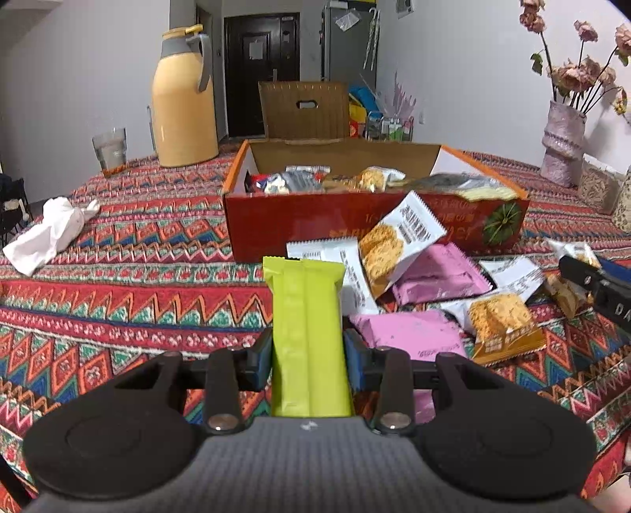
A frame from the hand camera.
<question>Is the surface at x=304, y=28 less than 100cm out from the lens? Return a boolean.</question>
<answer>False</answer>
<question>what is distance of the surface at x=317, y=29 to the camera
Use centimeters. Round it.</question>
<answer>~353cm</answer>
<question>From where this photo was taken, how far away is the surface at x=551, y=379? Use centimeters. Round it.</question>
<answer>~15cm</answer>
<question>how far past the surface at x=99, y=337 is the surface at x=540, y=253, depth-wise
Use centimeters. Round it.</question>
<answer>~11cm</answer>
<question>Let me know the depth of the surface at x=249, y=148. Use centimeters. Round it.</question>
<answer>~40cm</answer>
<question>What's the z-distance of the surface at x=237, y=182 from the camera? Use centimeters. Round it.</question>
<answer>~27cm</answer>
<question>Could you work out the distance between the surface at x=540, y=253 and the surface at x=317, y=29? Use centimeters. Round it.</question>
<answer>~488cm</answer>
